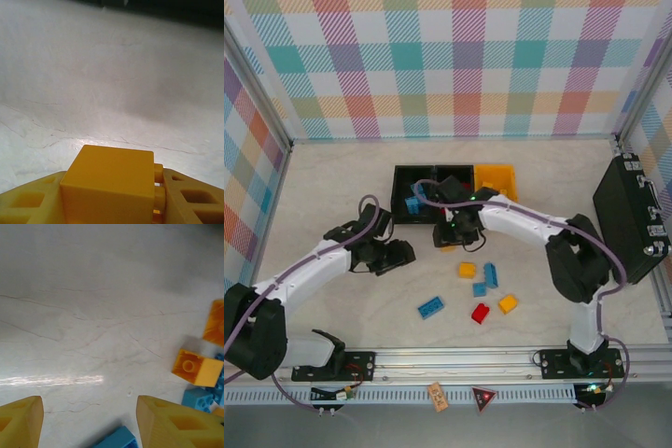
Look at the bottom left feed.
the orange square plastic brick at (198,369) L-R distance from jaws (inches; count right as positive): +4.6
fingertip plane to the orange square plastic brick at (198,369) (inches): 3.6
